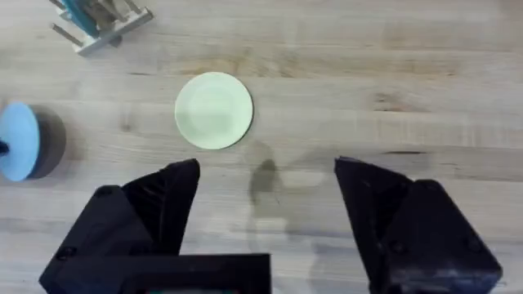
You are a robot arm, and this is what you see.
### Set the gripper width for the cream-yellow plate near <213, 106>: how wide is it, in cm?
Approximately 11.5 cm

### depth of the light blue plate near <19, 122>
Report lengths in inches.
Approximately 17.6 in

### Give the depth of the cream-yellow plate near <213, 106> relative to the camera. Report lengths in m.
Approximately 0.436 m

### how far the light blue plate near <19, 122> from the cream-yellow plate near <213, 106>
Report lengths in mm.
Approximately 295 mm

